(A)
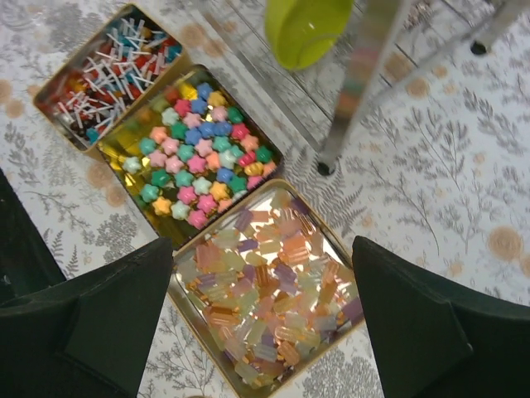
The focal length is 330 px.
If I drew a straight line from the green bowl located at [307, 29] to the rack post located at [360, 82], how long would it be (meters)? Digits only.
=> 0.221
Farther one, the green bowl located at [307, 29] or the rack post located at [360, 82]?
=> green bowl
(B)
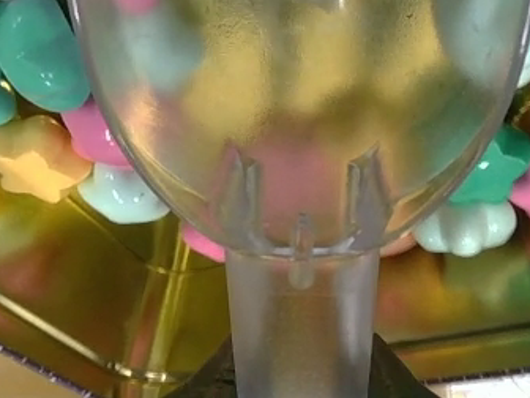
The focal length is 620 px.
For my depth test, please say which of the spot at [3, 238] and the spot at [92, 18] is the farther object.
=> spot at [3, 238]
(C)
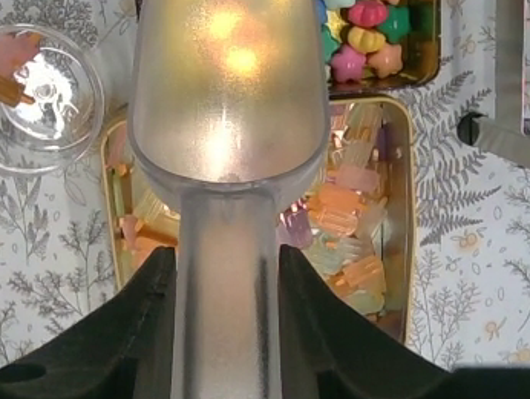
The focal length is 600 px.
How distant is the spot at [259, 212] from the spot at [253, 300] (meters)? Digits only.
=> 0.021
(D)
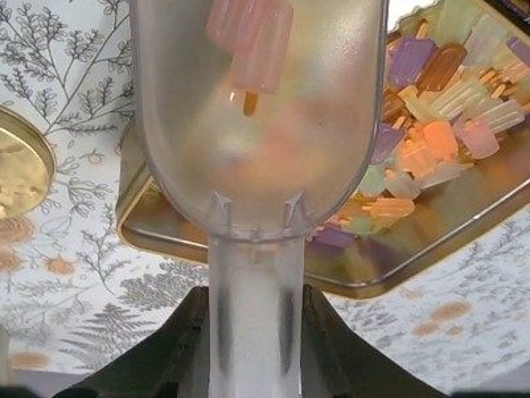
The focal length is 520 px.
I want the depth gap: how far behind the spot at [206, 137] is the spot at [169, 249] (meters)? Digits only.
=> 0.150
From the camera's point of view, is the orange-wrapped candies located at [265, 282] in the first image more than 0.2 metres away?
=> yes
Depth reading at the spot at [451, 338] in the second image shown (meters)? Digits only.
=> 0.148
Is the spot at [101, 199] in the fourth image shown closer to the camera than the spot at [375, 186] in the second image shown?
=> no
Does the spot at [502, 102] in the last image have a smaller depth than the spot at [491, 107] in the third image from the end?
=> no
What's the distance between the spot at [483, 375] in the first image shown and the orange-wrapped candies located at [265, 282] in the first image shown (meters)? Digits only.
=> 0.338
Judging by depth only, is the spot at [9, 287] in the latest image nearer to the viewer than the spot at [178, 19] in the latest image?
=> no
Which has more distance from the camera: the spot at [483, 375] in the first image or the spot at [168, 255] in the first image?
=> spot at [168, 255] in the first image
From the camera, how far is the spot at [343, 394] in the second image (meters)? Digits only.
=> 0.105
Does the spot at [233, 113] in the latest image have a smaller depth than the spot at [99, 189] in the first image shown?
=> yes
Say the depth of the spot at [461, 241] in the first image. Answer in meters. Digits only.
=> 0.390
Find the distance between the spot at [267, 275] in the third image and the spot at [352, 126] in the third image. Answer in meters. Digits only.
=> 0.271
